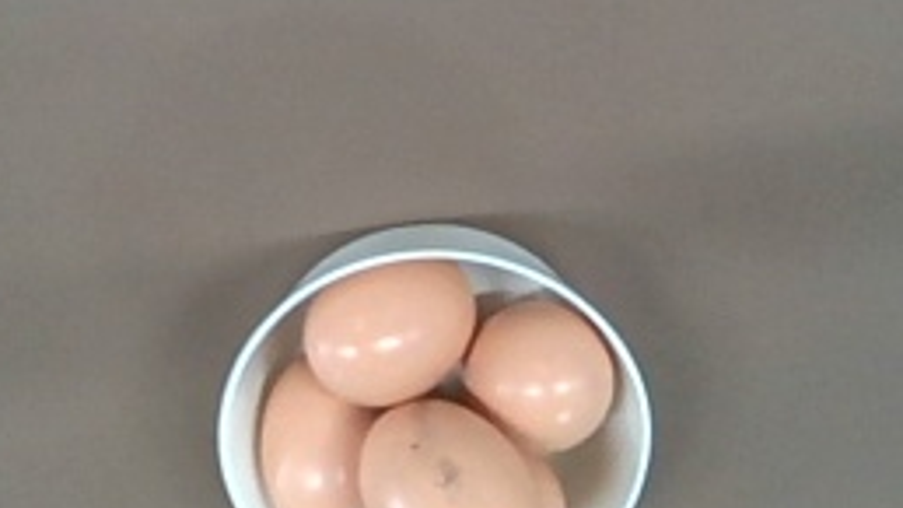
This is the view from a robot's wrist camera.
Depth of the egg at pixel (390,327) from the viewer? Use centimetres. 36.6cm
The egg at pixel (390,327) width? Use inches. 1.9in
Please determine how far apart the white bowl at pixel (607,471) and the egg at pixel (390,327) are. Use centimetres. 8.4cm
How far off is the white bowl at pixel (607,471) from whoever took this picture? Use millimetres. 394mm
